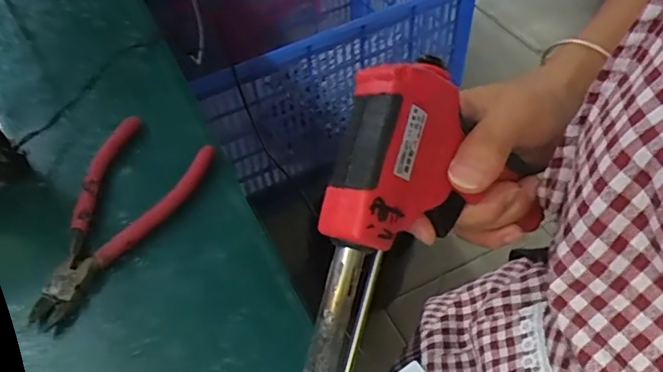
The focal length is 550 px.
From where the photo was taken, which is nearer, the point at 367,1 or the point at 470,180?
the point at 470,180

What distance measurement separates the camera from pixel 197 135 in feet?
1.366

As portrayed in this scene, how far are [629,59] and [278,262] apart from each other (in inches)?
8.61

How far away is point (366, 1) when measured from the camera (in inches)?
61.21

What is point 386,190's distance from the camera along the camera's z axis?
0.235 m

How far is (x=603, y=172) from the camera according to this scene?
0.703 feet

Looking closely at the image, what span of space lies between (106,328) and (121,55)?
25.9 cm

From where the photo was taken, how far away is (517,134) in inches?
10.53

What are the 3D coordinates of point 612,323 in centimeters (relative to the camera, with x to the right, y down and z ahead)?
(11.4, 5.6, 22.5)

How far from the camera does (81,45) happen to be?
0.498m

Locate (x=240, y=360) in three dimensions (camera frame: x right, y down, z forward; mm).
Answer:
(-50, 97, 306)

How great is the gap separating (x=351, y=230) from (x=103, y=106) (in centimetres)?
30.1

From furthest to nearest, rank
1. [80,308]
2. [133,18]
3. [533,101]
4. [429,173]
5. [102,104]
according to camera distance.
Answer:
[133,18]
[102,104]
[80,308]
[533,101]
[429,173]

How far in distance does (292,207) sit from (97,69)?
0.770 m

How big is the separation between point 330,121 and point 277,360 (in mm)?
934

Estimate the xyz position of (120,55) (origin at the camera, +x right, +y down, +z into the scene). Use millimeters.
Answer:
(-184, -114, 483)

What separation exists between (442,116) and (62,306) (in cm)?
24.6

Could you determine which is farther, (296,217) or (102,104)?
(296,217)

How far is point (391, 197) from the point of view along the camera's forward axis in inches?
9.36

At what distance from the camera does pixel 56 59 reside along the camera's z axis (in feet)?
1.621

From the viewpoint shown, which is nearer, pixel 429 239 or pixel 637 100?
pixel 637 100

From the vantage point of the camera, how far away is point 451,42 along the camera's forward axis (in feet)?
3.843

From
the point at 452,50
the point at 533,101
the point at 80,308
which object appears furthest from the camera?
the point at 452,50
